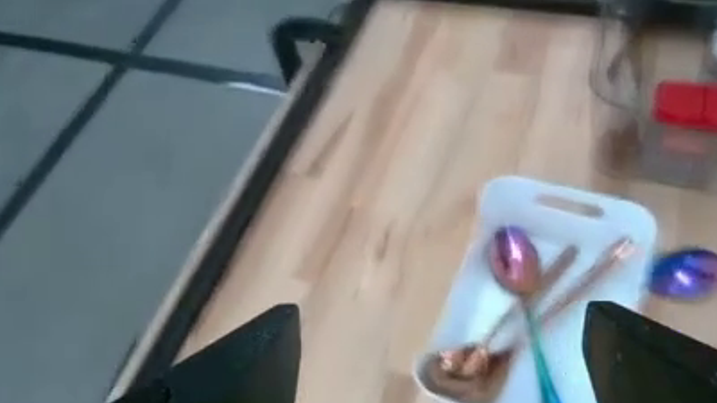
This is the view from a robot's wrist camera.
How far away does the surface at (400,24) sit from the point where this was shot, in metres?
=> 0.752 m
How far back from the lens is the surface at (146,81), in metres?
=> 2.218 m
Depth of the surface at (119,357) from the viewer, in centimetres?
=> 157.7 cm
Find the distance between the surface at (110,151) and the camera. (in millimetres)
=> 2044 mm
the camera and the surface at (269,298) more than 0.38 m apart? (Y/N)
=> Y
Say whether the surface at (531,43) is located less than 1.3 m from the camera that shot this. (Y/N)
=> Y
